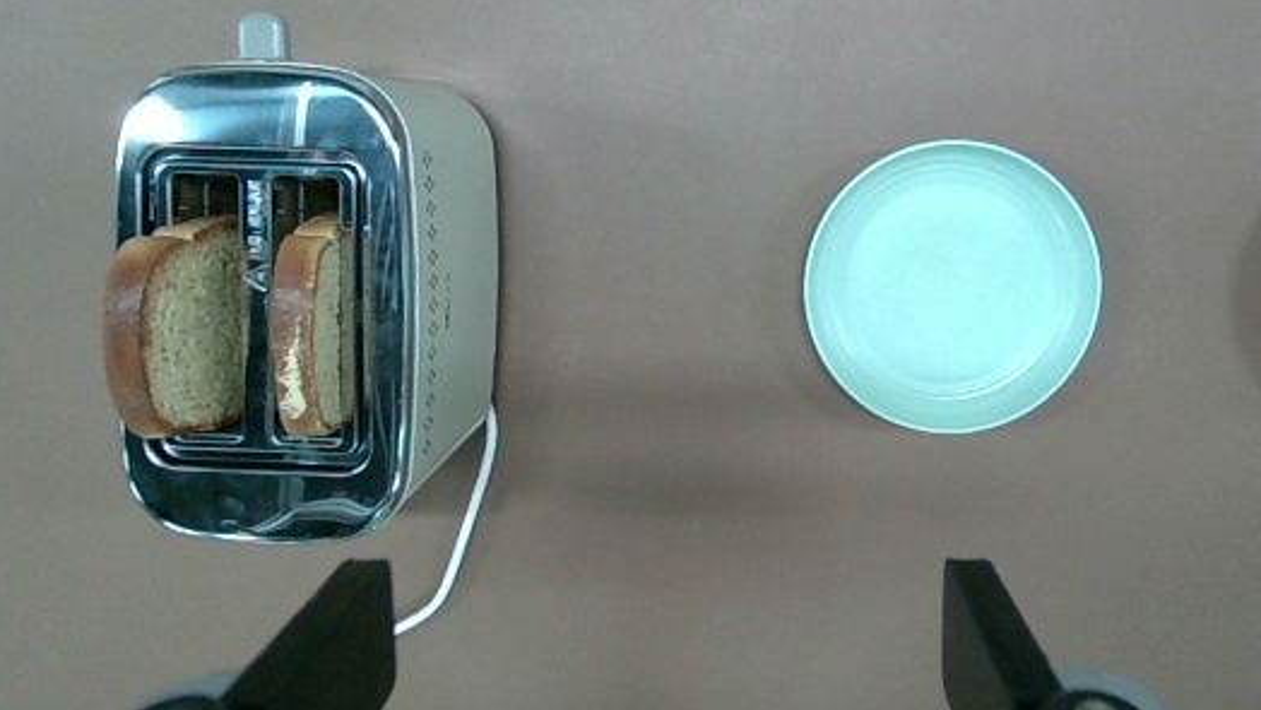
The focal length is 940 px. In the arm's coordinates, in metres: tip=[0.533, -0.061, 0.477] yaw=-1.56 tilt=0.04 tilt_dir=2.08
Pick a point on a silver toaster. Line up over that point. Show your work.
Silver toaster: at (270, 140)
Where the gripper would land: (741, 236)
Offset right in the picture ≈ -0.229 m
Offset up in the picture ≈ 0.073 m
Picture right, in the arm's axes = (cos(yaw), sin(yaw)) = (cos(-1.56), sin(-1.56)) = (0.011, -1.000)
Picture up, in the arm's axes = (-sin(yaw), cos(yaw)) = (1.000, 0.011)
Move = offset right × picture right + offset up × picture up = -0.229 × (0.011, -1.000) + 0.073 × (1.000, 0.011) = (0.070, 0.230) m
Target = tip + move = (0.533, -0.061) + (0.070, 0.230) = (0.603, 0.169) m
Distance to move = √(0.070² + 0.230²) = 0.240 m
Lined up already (within 0.02 m)? 0.240 ≥ 0.02, so no
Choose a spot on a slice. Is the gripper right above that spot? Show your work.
Slice: at (174, 330)
Where the gripper would land: (741, 236)
Offset right in the picture ≈ -0.269 m
Offset up in the picture ≈ -0.017 m
Picture right, in the arm's axes = (cos(yaw), sin(yaw)) = (cos(-1.56), sin(-1.56)) = (0.011, -1.000)
Picture up, in the arm's axes = (-sin(yaw), cos(yaw)) = (1.000, 0.011)
Move = offset right × picture right + offset up × picture up = -0.269 × (0.011, -1.000) + (-0.017) × (1.000, 0.011) = (-0.020, 0.269) m
Target = tip + move = (0.533, -0.061) + (-0.020, 0.269) = (0.513, 0.208) m
Distance to move = √((-0.020)² + 0.269²) = 0.270 m
Lined up (within 0.02 m)? 0.270 ≥ 0.02, so no
